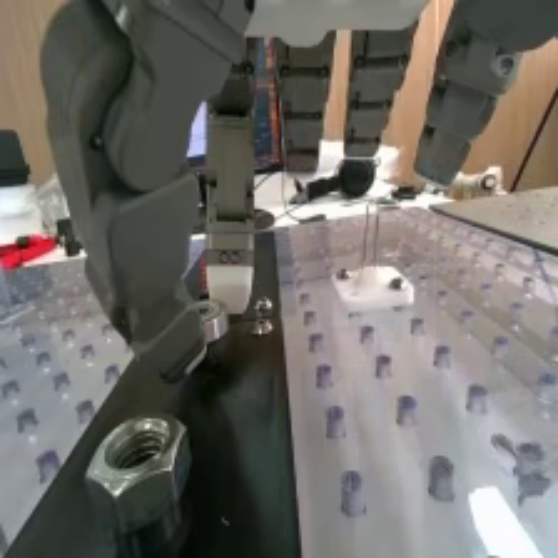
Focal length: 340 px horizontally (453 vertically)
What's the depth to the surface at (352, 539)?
8.1 cm.
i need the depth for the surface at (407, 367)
13.5 cm.
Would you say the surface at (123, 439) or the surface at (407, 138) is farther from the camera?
The surface at (407, 138).
